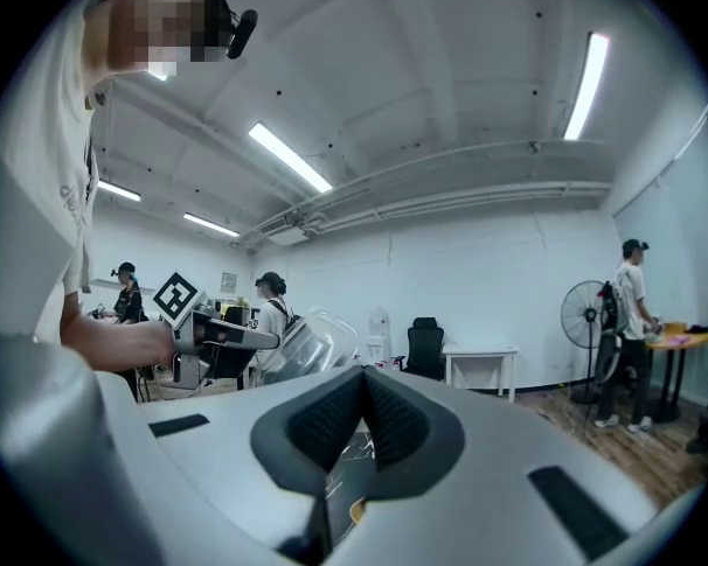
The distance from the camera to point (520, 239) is 6.3 ft.
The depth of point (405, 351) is 8.3 ft.
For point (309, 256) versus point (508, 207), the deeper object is point (309, 256).
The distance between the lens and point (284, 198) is 10.0 ft.
